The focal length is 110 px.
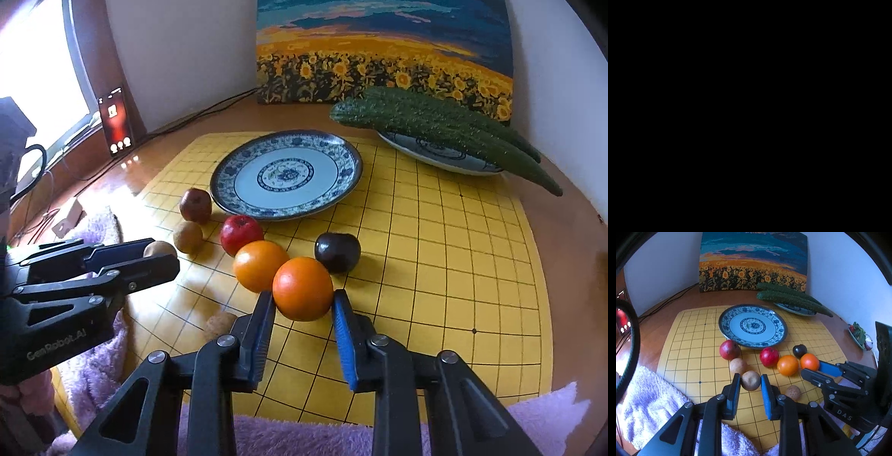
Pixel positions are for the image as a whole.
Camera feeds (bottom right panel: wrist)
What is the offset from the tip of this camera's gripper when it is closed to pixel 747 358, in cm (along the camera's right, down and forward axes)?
(-0.3, -2.0, 4.7)

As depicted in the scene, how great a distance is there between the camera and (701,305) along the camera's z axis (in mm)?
277

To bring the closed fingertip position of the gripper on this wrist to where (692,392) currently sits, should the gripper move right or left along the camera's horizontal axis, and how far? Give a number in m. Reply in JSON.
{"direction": "left", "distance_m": 0.082}

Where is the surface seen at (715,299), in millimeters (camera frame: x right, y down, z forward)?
(-111, -162, 303)

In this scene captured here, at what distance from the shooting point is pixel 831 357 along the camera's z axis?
205mm

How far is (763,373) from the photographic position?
0.16 metres

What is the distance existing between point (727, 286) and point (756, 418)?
0.41 m

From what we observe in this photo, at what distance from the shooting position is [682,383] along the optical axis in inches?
5.24

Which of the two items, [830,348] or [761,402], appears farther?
[830,348]

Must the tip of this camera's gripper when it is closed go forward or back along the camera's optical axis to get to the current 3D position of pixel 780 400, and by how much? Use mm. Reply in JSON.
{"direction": "back", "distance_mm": 58}

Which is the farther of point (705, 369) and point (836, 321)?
point (836, 321)

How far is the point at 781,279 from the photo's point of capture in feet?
1.22

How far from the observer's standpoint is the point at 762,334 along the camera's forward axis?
21.1 centimetres

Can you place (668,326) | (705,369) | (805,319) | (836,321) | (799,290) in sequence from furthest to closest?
(799,290), (836,321), (805,319), (668,326), (705,369)

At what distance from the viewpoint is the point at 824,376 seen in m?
0.11

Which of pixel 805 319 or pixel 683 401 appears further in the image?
pixel 805 319

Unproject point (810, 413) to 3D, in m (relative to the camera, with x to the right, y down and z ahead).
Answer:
(0.043, 0.045, 0.054)

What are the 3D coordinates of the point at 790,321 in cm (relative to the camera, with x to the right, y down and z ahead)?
(11.5, -7.8, 26.8)

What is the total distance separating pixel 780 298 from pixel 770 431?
0.951ft

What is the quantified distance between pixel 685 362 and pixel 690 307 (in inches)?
7.83

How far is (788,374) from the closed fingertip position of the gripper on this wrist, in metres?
0.06

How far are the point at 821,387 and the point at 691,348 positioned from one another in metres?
0.22

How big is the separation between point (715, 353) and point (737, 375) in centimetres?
7.8

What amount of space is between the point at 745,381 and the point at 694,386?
83mm

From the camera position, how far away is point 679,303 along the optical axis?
283 millimetres

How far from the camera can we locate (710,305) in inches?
10.83

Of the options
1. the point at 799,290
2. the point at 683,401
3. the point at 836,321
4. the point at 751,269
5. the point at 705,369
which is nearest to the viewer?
the point at 683,401
